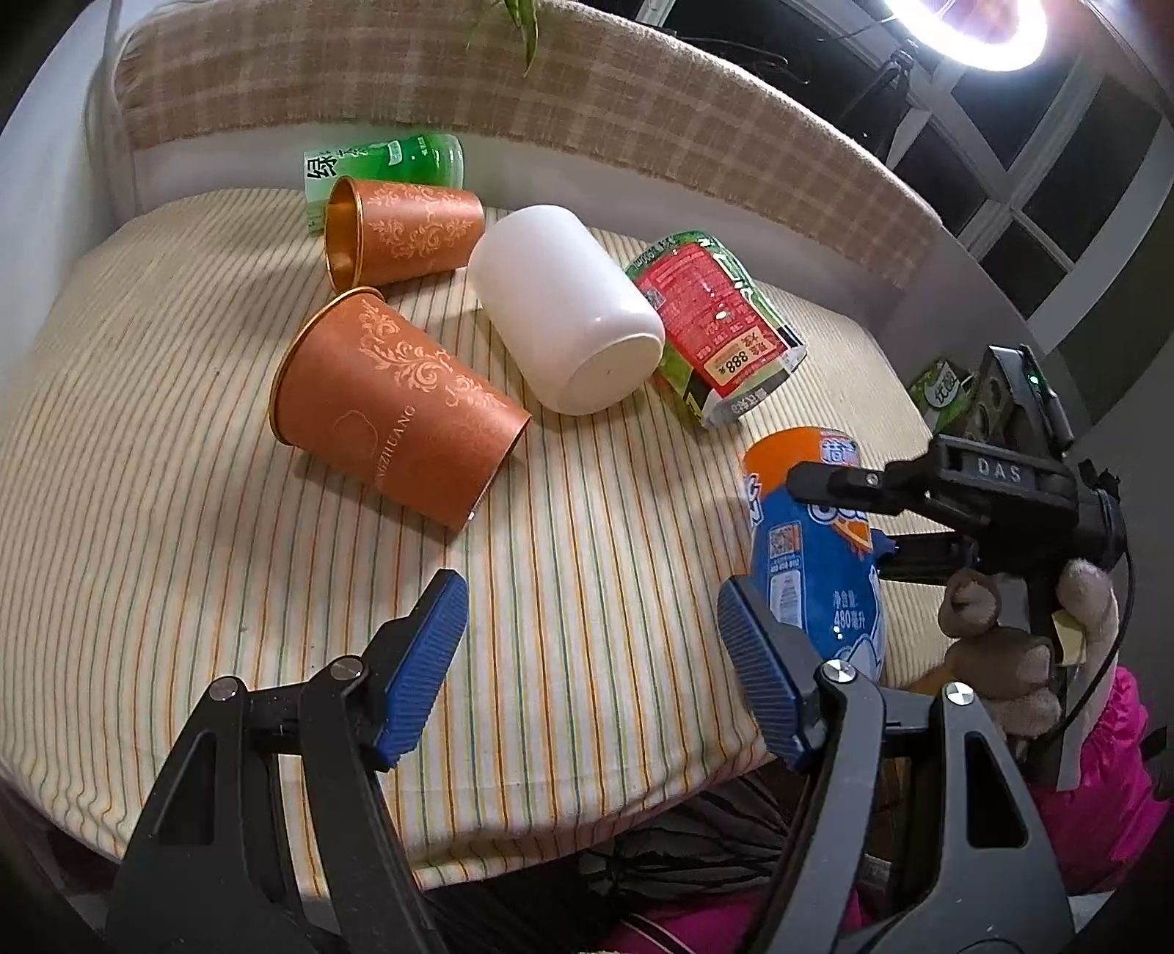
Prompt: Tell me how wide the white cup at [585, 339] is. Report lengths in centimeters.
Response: 6.7 cm.

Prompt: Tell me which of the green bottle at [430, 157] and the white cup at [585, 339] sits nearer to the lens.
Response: The white cup.

